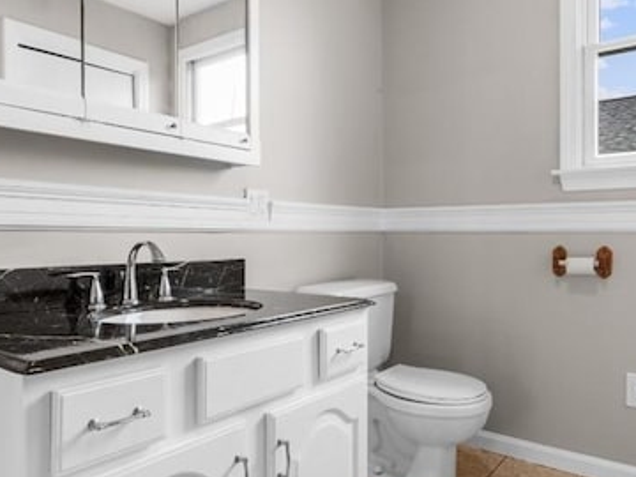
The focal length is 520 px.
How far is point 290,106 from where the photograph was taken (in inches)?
84.9

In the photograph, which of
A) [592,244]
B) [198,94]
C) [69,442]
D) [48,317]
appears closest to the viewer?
[69,442]

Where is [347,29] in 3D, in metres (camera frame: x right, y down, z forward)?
(0.14, -0.97, 2.47)

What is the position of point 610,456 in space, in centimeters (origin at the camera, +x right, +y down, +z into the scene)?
(117, 87, 199)

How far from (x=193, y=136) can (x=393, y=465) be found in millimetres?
1464

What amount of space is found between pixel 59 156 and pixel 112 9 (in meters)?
0.43

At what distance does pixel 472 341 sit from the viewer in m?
2.34

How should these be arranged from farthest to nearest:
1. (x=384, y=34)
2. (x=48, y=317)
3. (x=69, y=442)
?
(x=384, y=34)
(x=48, y=317)
(x=69, y=442)

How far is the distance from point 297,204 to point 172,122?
2.32ft

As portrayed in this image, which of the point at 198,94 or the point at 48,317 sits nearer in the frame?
the point at 48,317

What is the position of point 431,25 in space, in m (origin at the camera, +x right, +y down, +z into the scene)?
(0.55, -1.01, 2.50)

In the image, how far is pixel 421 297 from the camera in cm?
251

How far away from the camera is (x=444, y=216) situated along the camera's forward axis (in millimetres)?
2440

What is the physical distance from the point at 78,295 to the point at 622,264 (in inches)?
74.7

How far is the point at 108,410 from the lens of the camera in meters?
0.92

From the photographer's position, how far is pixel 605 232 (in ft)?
6.57

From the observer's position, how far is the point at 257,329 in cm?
120

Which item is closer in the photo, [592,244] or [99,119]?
[99,119]

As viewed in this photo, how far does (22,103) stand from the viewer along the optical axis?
1.25m

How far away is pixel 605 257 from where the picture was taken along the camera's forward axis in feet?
6.46

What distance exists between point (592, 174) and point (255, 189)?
51.5 inches

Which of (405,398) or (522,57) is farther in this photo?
(522,57)

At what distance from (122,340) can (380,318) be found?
1430mm
